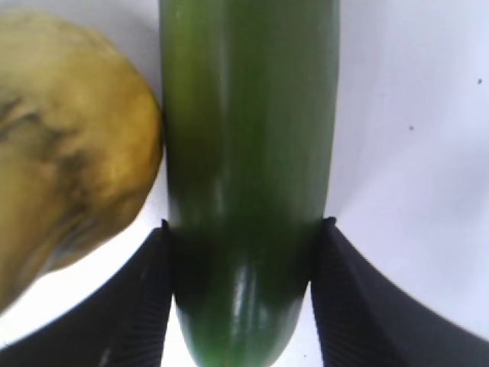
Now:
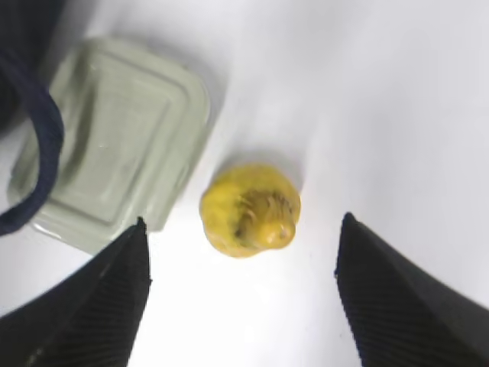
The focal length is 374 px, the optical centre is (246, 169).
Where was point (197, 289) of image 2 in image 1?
out of view
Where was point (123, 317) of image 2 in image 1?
on the gripper
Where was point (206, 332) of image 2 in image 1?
out of view
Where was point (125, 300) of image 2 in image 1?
on the gripper
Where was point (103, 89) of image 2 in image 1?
out of view
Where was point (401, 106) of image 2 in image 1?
out of view
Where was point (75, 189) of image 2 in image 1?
out of view
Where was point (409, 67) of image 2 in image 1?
out of view
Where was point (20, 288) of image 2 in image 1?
out of view
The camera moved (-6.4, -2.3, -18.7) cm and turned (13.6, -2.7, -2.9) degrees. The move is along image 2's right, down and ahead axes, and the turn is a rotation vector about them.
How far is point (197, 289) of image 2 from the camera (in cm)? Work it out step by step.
Match in image 1: out of view, so can't triangulate
Depth ≈ 32.2 cm
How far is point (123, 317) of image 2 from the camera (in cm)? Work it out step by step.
Match in image 1: it moves with the camera, so can't triangulate
Depth ≈ 9.8 cm
